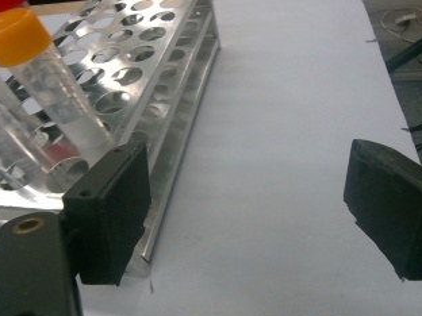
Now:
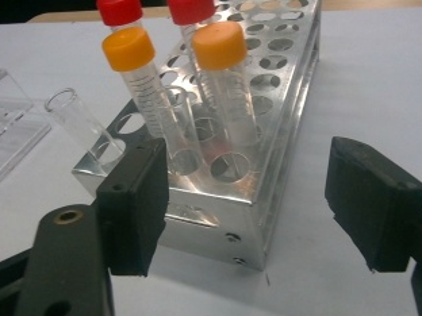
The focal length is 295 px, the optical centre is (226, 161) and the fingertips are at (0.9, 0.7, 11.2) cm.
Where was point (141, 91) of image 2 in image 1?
out of view
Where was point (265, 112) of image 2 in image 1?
[121, 108]
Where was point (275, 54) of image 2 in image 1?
[144, 45]
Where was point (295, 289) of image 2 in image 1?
[179, 293]
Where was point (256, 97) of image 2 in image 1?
[114, 93]
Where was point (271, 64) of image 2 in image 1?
[139, 55]
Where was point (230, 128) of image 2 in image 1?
[66, 130]
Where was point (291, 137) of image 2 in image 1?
[177, 131]
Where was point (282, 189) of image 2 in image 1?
[167, 187]
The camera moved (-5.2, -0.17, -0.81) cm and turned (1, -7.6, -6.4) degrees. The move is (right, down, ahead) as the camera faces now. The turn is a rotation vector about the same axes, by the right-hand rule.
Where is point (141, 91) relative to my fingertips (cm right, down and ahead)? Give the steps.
In image 1: out of view, so can't triangulate
Estimated depth ~ 14.1 cm
Right of the camera = (x - centre x) * depth / focal length = (141 - 226) * 14.1 / 295 = -4.1 cm
Down from the camera = (y - centre y) * depth / focal length = (91 - 161) * 14.1 / 295 = -3.3 cm
Offset = (right, down, depth) - fingertips = (-4.1, -3.3, 14.1) - (0.9, 0.7, 11.2) = (-5.0, -4.0, 2.9) cm
Between the fingers? no
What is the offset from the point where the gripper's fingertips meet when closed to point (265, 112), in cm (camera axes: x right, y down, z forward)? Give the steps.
In image 1: (121, 108)
Lens distortion: small
Corrected for the turn = (121, 108) rotated by (-1, 7.6, 6.4) degrees = (169, 106)
Parallax in x = 169 - 265 = -96 px
Pixels from centre = 169 - 226 = -57 px
Depth = (focal length * move right - pixels from centre * move ahead) / parallax = (295 * (-5.2) - (-57) * (-0.81)) / (-96) = (-1534 - 46.17) / (-96) = -1580.17 / (-96) = 16.5 cm
Right of the camera = (x - centre x) * depth / focal length = (265 - 226) * 16.5 / 295 = 2.2 cm
Down from the camera = (y - centre y) * depth / focal length = (112 - 161) * 16.5 / 295 = -2.7 cm
Offset = (right, down, depth) - fingertips = (2.2, -2.7, 16.5) - (0.9, 0.7, 11.2) = (1.3, -3.4, 5.3) cm
Between the fingers? no
